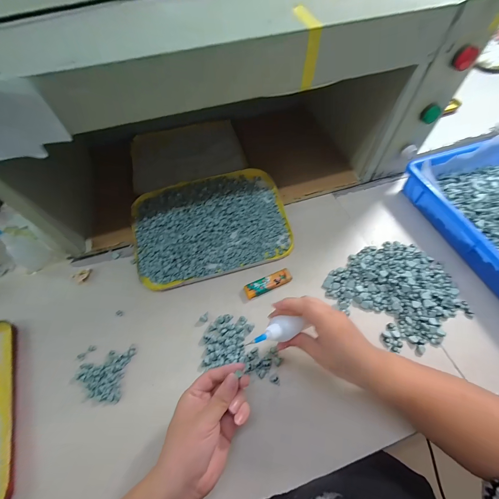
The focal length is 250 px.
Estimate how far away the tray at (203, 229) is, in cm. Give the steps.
Endpoints: (134, 246), (284, 208)
Physical size ≈ 28.6 cm
Size in pixels = √((284 − 134)² + (246 − 208)²) = 155 px
Distance = focal length × physical size / size in pixels = 250 × 28.6 / 155 = 46.1 cm
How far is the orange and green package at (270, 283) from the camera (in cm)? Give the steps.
Endpoints: (245, 293), (290, 273)
Physical size ≈ 8.1 cm
Size in pixels = √((290 − 245)² + (293 − 273)²) = 49 px
Distance = focal length × physical size / size in pixels = 250 × 8.1 / 49 = 41.3 cm
